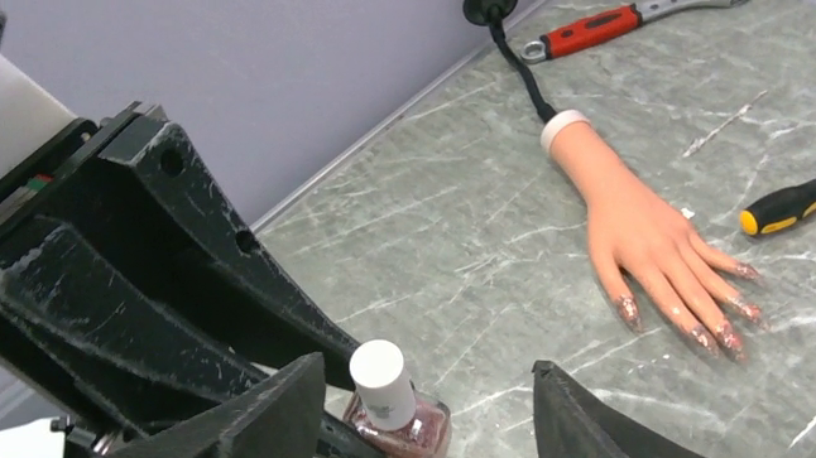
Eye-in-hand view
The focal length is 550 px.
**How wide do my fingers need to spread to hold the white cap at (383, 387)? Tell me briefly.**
About 0.6 in across.

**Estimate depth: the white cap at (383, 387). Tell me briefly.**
It's about 6.0 in away.

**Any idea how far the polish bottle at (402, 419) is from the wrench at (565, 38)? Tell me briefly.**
Straight line: 22.3 in.

